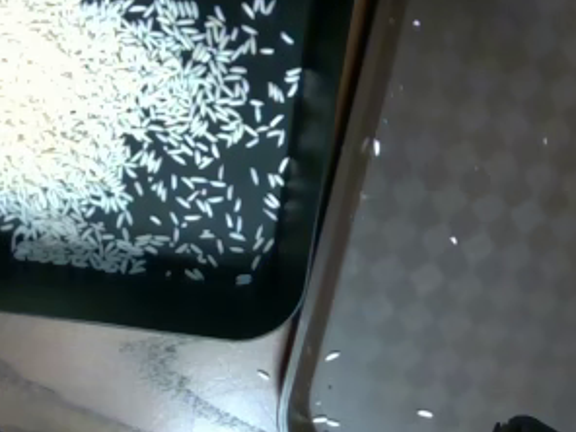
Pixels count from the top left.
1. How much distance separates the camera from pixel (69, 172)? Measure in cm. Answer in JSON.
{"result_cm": 25.2}
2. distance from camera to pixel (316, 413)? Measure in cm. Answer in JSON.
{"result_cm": 28.2}
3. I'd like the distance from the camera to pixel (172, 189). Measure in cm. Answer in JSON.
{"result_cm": 25.8}
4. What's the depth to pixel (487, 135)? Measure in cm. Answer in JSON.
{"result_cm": 26.7}
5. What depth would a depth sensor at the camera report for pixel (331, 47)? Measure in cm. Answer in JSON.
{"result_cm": 24.9}
